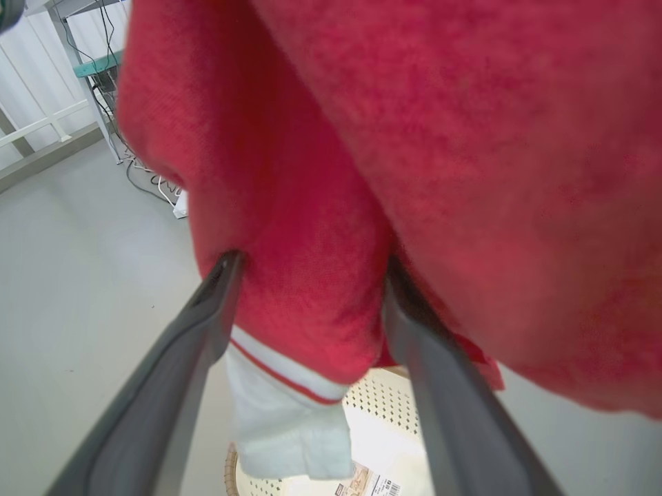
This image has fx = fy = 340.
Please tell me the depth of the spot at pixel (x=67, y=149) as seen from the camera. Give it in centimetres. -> 195.4cm
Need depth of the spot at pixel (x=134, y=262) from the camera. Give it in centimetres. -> 102.2cm
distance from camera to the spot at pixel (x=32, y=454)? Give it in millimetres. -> 602mm
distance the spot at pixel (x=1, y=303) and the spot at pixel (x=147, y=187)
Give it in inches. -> 26.7in
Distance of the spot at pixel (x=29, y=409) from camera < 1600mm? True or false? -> true
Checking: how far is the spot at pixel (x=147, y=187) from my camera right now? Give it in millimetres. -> 1427mm
